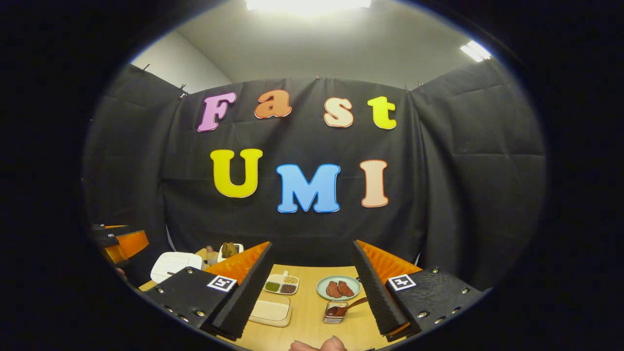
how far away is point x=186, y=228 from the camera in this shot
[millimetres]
800 millimetres
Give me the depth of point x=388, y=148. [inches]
34.5 inches
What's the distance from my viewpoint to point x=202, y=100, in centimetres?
79.1 centimetres
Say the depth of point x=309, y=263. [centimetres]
85.7 centimetres
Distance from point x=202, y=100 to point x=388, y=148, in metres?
1.366 metres
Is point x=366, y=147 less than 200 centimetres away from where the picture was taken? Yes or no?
yes
